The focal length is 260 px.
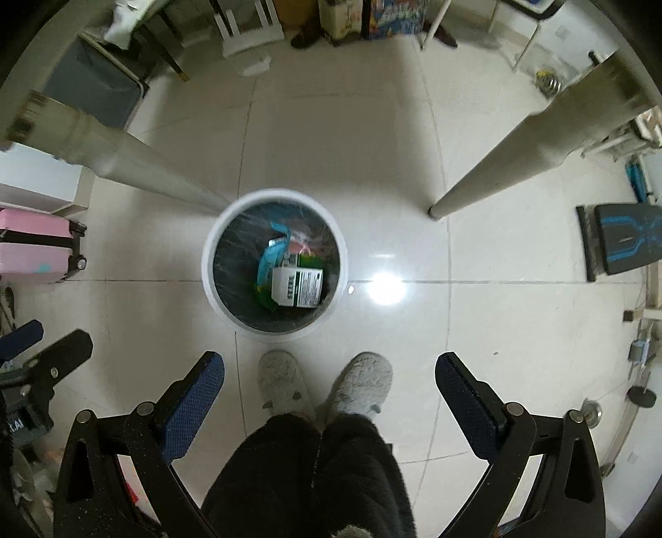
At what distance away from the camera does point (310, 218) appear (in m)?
0.43

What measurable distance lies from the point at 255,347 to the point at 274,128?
2.082 feet

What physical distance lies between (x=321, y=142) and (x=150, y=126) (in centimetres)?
71.9

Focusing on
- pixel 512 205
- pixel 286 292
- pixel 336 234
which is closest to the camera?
pixel 336 234

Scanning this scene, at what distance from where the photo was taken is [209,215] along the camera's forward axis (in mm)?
656

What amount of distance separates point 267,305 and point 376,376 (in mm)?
314

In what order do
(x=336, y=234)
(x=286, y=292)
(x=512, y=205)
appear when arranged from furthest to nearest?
1. (x=512, y=205)
2. (x=286, y=292)
3. (x=336, y=234)

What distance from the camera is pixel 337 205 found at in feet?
2.10

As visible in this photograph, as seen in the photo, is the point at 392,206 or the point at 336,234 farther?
the point at 392,206

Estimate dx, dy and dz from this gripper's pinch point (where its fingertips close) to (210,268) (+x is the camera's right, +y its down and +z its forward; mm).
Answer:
(-206, -59, 278)

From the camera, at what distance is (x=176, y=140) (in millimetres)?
670

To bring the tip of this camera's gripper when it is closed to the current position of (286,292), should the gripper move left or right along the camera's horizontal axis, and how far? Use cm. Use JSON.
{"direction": "left", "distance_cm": 7.6}

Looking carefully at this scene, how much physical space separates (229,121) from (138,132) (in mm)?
465

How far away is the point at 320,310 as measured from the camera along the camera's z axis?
40.7 cm

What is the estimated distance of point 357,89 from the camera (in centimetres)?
63.5

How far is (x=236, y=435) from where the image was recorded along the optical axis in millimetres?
662

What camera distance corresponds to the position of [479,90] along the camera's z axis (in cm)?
61.4

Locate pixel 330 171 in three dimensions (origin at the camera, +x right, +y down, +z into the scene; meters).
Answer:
(0.004, -0.294, 0.641)

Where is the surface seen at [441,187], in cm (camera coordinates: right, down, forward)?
(31.1, -26.0, 62.5)

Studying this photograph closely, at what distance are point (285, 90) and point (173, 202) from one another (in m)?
0.51

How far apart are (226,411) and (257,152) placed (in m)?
0.78

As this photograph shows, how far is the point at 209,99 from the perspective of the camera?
2.183 feet

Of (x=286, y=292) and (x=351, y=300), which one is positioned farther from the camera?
(x=351, y=300)

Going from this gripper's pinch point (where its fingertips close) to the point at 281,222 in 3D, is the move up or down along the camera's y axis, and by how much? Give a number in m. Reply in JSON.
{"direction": "up", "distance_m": 0.150}

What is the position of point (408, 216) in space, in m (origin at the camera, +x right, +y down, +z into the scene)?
(0.208, -0.170, 0.630)

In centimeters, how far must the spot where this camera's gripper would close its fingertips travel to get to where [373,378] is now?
50.5
